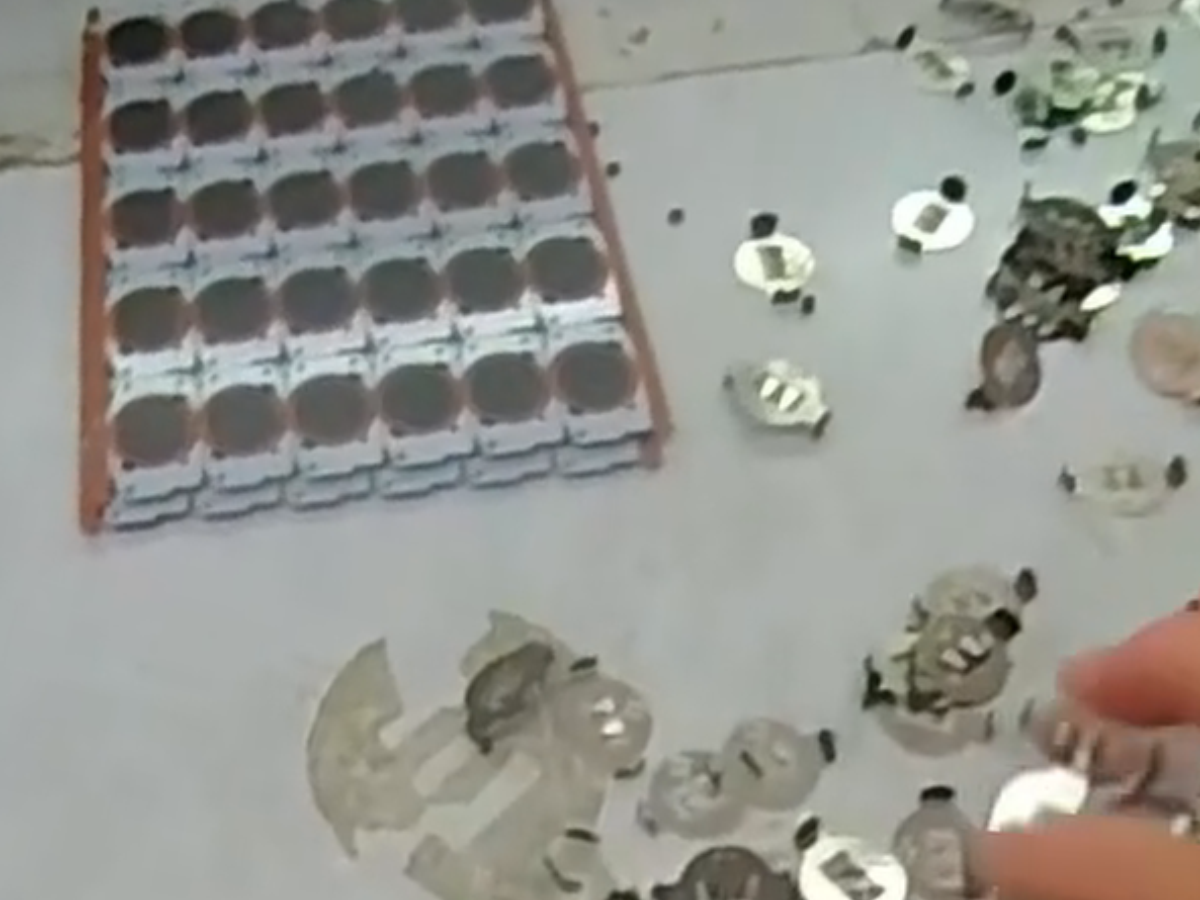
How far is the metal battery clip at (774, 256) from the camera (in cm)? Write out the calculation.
Edge pixels: (774, 213), (774, 304)
True size ≈ 2.0 cm
Size in pixels = 304 - 213 = 91 px
Focal length ≈ 1540 px
Depth = focal length × true size / size in pixels = 1540 × 2.0 / 91 = 33.8 cm
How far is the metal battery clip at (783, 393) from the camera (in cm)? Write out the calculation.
Edge pixels: (723, 387), (828, 405)
True size ≈ 2.2 cm
Size in pixels = √((828 - 723)² + (405 - 387)²) = 107 px
Depth = focal length × true size / size in pixels = 1540 × 2.2 / 107 = 31.7 cm
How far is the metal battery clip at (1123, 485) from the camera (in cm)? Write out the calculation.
Edge pixels: (1057, 483), (1188, 477)
True size ≈ 2.5 cm
Size in pixels = √((1188 - 1057)² + (483 - 477)²) = 131 px
Depth = focal length × true size / size in pixels = 1540 × 2.5 / 131 = 29.4 cm
